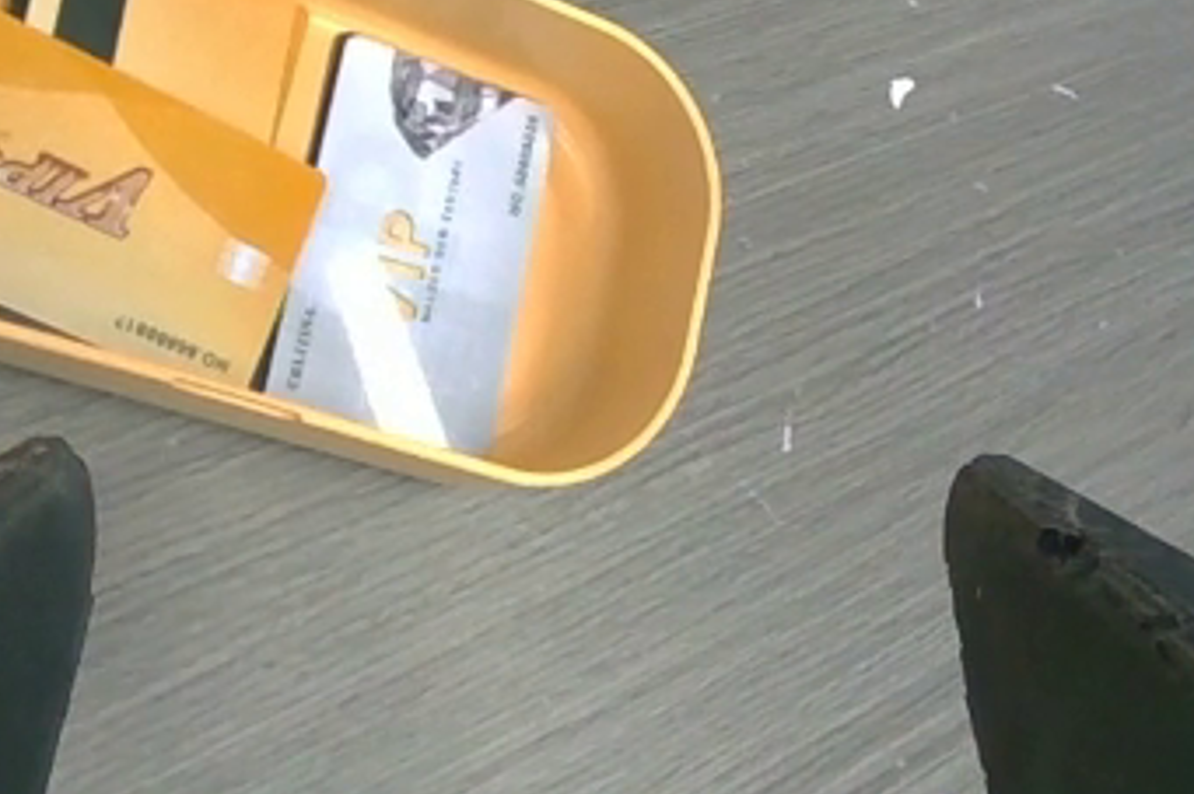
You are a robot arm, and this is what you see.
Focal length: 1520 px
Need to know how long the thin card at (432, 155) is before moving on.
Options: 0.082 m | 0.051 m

0.082 m

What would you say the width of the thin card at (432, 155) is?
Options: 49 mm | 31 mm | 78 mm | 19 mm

49 mm

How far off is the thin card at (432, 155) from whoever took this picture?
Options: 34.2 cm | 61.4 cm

34.2 cm

